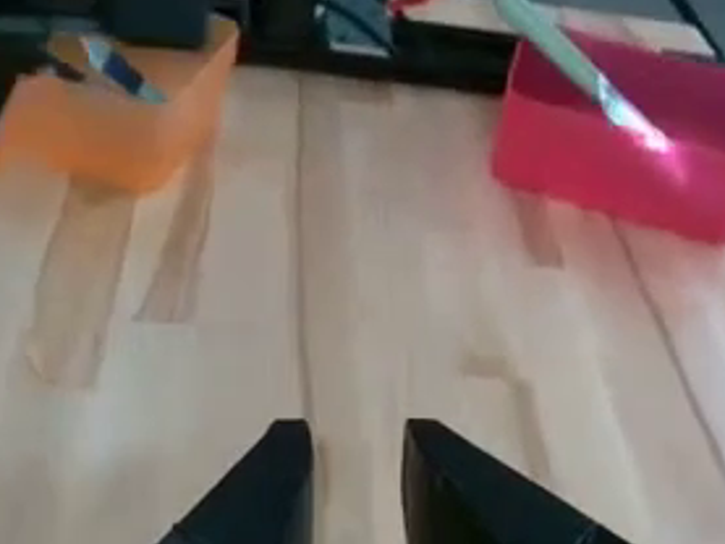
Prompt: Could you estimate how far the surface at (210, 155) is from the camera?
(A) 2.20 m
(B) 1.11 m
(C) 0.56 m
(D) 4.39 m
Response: C

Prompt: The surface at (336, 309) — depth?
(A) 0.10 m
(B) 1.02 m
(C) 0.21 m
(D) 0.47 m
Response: D

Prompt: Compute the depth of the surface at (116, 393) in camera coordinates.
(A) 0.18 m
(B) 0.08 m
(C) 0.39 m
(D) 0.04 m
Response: C

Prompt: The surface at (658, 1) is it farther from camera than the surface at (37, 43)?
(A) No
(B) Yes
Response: B

